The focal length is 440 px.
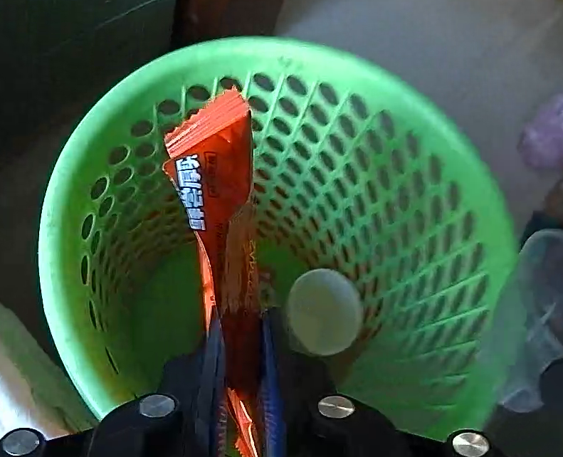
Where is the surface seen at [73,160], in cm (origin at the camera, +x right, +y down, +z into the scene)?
(-9.9, -3.2, 19.2)

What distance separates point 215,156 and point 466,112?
164.5cm

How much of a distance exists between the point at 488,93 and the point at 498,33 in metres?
0.615

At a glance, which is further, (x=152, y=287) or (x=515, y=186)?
(x=515, y=186)

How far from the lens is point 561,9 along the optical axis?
2587 mm

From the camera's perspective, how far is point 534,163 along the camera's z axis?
58.25 inches

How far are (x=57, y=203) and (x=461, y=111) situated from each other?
1592mm

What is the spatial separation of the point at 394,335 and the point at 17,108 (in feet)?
2.911

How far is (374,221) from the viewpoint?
1.169 feet

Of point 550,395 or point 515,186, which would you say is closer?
point 550,395

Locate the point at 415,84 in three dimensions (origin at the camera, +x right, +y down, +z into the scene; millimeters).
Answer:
(493, -516, 1488)

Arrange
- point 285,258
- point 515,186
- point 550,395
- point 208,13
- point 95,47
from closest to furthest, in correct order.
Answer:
point 550,395 < point 285,258 < point 95,47 < point 208,13 < point 515,186

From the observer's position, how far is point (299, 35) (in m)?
1.429

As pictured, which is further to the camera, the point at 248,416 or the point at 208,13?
the point at 208,13

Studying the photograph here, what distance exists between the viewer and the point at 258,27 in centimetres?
120.0

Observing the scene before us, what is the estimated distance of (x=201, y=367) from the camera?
95mm

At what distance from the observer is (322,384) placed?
9.0cm

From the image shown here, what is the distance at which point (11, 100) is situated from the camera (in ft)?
2.552

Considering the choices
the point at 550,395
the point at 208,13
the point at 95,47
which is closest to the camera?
the point at 550,395

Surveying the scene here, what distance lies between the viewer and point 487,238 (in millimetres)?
263

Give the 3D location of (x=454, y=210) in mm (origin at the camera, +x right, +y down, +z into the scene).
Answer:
(120, -12, 289)

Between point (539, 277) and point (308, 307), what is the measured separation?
9.43 inches

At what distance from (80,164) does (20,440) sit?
0.514 ft
